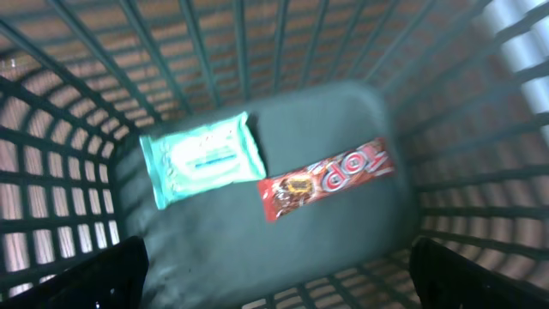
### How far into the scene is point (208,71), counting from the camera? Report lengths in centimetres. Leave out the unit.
27.1

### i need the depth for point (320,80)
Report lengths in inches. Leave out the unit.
14.1

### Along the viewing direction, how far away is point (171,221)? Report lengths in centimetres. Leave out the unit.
33.4

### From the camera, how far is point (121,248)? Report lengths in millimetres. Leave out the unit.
85

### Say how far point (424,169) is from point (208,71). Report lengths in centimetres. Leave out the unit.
26.7

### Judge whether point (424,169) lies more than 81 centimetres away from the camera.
no

